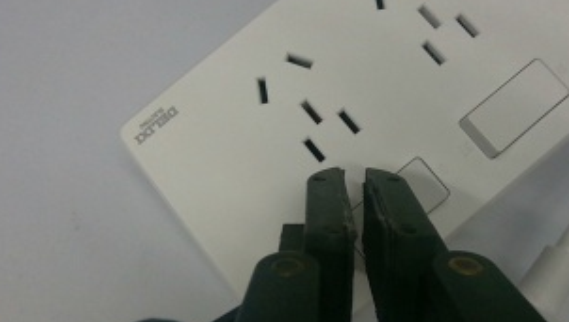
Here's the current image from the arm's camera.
the white power strip at (445, 74) ↔ pixel (78, 40) distance - 13.2 cm
estimated depth of pixel (78, 40) - 16.0 cm
pixel (85, 226) → pixel (300, 51) length - 9.6 cm
sensor-to-white power strip at (445, 74) distance - 11.1 cm
